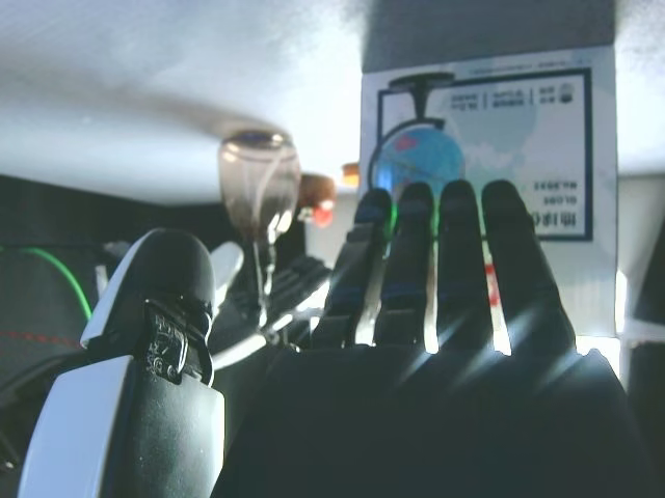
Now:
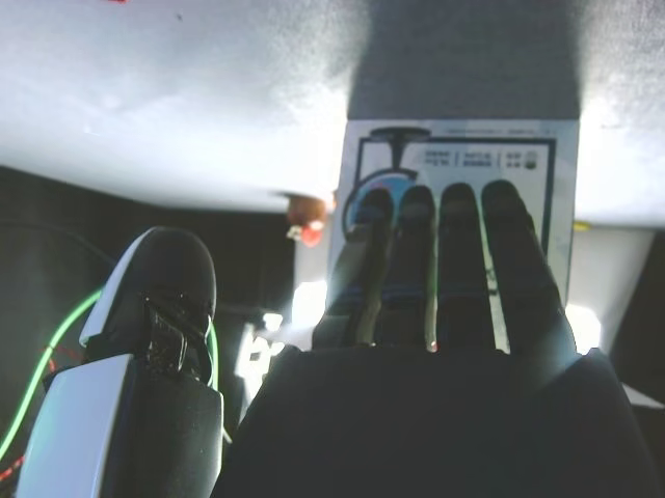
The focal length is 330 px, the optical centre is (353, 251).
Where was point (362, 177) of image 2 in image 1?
[384, 133]
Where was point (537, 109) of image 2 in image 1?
[570, 36]
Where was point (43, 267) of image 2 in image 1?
[53, 276]
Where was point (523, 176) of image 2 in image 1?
[559, 111]
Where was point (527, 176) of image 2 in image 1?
[563, 111]
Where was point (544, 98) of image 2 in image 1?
[579, 20]
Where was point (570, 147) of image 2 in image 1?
[608, 75]
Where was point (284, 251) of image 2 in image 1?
[294, 235]
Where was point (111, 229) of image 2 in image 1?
[116, 232]
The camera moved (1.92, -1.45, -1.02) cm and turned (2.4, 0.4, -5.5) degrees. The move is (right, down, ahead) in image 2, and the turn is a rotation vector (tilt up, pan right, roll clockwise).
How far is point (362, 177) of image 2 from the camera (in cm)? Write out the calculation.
Same point in image 1: (384, 133)
Lens distortion: small
With the camera's turn undone = (384, 133) rotated by (-2.4, -0.4, 5.5) degrees = (392, 152)
Disparity in x = 392 - 362 = 30 px
Pixels from centre = 392 - 353 = 39 px
Depth = (focal length * move right - pixels from centre * move ahead) / disparity = (330 * 1.92 - 39 * (-1.02)) / 30 = (633.6 - (-39.78)) / 30 = 673.38 / 30 = 22.4 cm
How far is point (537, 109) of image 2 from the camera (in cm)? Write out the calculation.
Same point in image 1: (570, 36)
Lens distortion: too large to triangulate
Depth ≈ 18.1 cm
